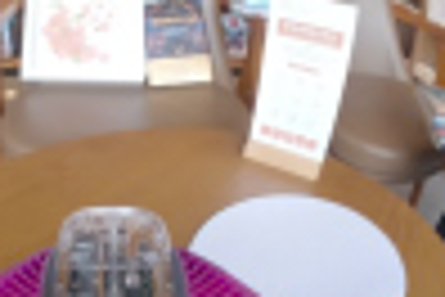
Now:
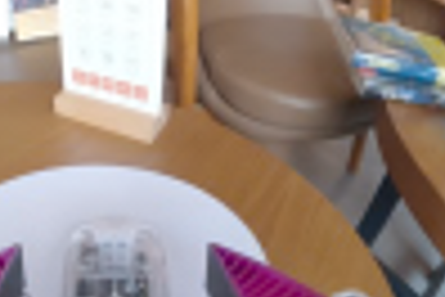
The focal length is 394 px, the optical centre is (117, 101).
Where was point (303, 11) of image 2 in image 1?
[381, 71]
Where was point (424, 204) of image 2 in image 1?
out of view
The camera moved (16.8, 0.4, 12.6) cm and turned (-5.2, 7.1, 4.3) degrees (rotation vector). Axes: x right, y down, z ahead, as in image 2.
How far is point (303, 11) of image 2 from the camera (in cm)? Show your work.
In image 1: (381, 71)
Lens distortion: too large to triangulate
Depth: about 100.9 cm
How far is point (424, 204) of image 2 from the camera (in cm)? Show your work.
In image 1: out of view, so can't triangulate
Depth: about 29.6 cm
